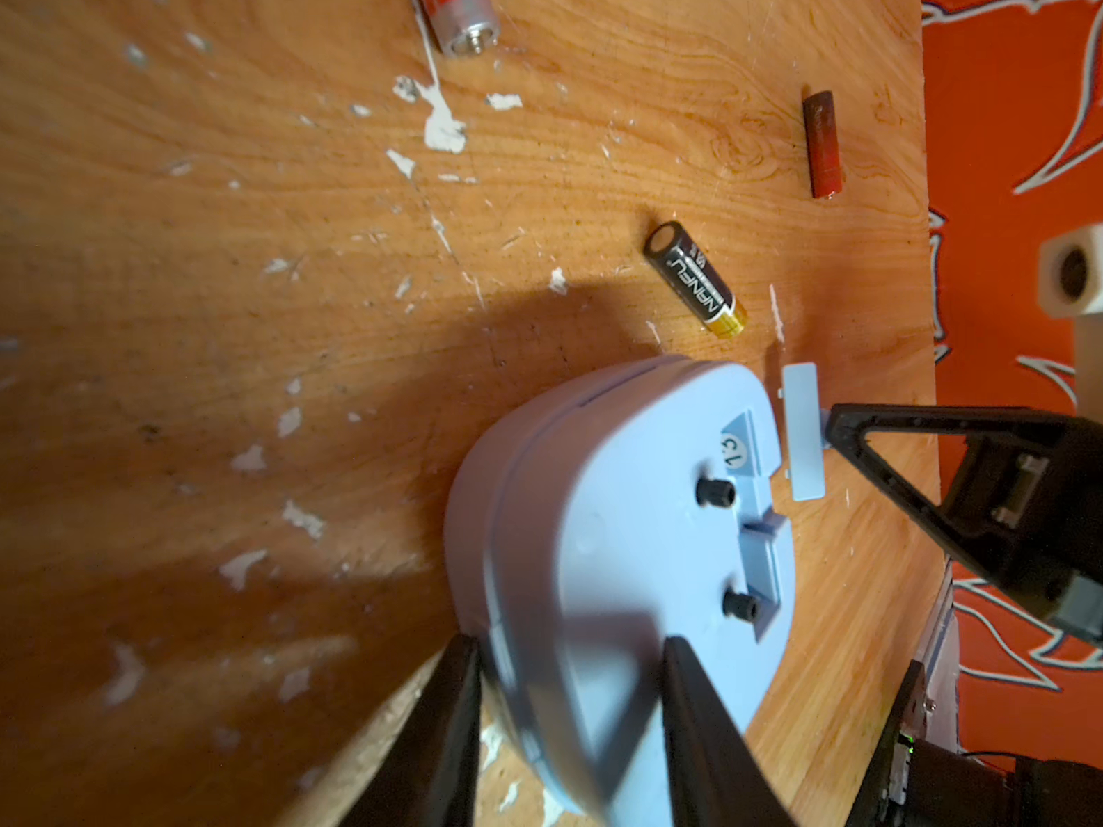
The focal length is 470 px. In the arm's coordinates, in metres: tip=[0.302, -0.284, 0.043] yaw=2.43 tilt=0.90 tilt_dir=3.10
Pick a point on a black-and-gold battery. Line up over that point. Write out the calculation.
Black-and-gold battery: at (699, 290)
Spot straight below the gripper: (583, 660)
Gap right in the picture ≈ 0.069 m
Gap up in the picture ≈ 0.086 m
Picture right, in the arm's axes = (cos(yaw), sin(yaw)) = (cos(2.43), sin(2.43)) = (-0.757, 0.653)
Picture up, in the arm's axes = (-sin(yaw), cos(yaw)) = (-0.653, -0.757)
Move = gap right * picture right + gap up * picture up = 0.069 * (-0.757, 0.653) + 0.086 * (-0.653, -0.757) = (-0.108, -0.020) m
Goal = tip + move = (0.302, -0.284) + (-0.108, -0.020) = (0.194, -0.304) m
Distance to move = sqrt((-0.108)^2 + (-0.020)^2) = 0.110 m
Already lined up (within 0.02 m)? 0.110 >= 0.02, so no
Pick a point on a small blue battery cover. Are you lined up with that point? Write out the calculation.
Small blue battery cover: at (804, 432)
Spot straight below the gripper: (583, 660)
Gap right in the picture ≈ 0.157 m
Gap up in the picture ≈ 0.039 m
Picture right, in the arm's axes = (cos(yaw), sin(yaw)) = (cos(2.43), sin(2.43)) = (-0.757, 0.653)
Picture up, in the arm's axes = (-sin(yaw), cos(yaw)) = (-0.653, -0.757)
Move = gap right * picture right + gap up * picture up = 0.157 * (-0.757, 0.653) + 0.039 * (-0.653, -0.757) = (-0.144, 0.073) m
Goal = tip + move = (0.302, -0.284) + (-0.144, 0.073) = (0.158, -0.211) m
Distance to move = sqrt((-0.144)^2 + 0.073^2) = 0.161 m
Lined up (within 0.02 m)? 0.161 >= 0.02, so no
